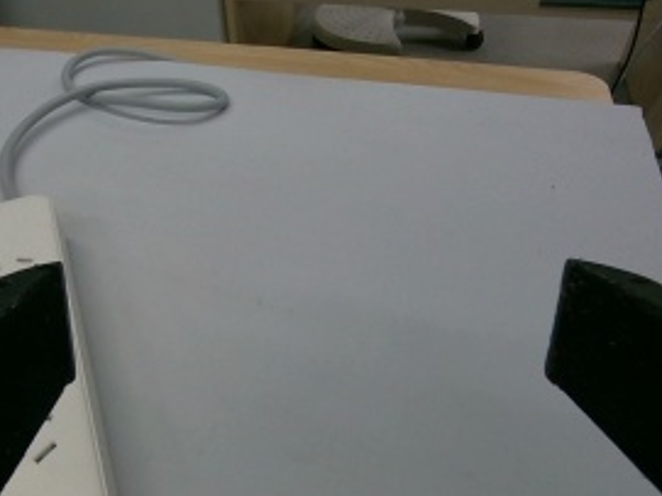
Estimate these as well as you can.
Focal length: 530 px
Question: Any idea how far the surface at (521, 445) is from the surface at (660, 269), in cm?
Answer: 13 centimeters

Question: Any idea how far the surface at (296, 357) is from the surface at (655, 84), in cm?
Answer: 153 centimeters

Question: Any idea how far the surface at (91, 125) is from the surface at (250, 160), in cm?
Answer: 13 centimeters

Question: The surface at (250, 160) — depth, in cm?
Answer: 33 centimeters

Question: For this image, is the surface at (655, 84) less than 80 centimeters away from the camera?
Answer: no

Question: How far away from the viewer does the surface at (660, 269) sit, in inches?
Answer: 10 inches

